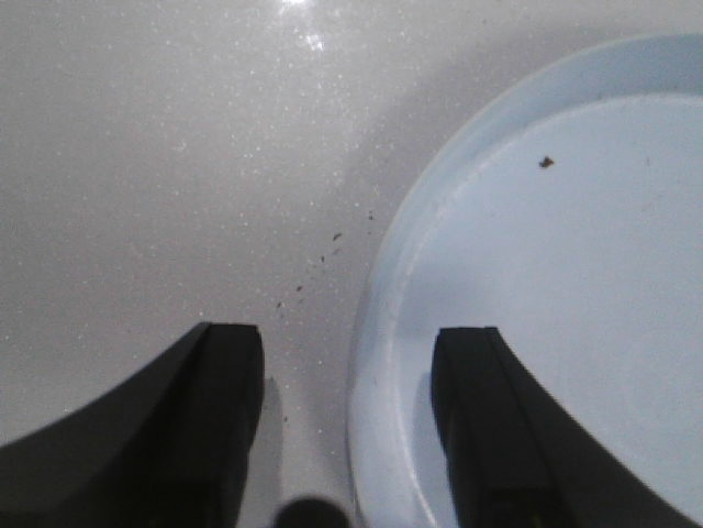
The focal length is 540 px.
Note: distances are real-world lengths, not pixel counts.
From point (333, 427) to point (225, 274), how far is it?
5.2 centimetres

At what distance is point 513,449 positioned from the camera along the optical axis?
0.079 m

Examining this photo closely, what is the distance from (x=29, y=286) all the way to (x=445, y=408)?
0.115m

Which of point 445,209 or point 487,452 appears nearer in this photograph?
point 487,452

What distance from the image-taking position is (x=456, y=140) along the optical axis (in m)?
0.148

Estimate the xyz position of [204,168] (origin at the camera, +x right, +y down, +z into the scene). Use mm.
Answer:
(-41, -20, 151)

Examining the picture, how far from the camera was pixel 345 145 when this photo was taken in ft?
0.503

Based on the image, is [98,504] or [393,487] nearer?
[98,504]

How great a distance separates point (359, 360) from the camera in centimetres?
14.4

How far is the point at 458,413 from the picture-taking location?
92 millimetres

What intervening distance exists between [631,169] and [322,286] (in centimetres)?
9.3

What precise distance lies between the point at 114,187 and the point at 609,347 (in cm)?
14.3

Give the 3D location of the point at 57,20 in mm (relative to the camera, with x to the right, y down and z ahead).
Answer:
(-81, -61, 150)

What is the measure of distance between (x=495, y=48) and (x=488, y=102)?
16mm

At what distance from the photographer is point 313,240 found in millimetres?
151

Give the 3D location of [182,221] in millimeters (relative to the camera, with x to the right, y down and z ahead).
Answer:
(-47, -5, 149)

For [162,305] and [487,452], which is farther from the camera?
[162,305]

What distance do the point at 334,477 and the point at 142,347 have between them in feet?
0.208

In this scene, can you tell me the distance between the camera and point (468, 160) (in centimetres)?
15.0

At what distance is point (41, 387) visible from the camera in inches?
5.71

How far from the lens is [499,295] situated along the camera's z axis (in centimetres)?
14.9
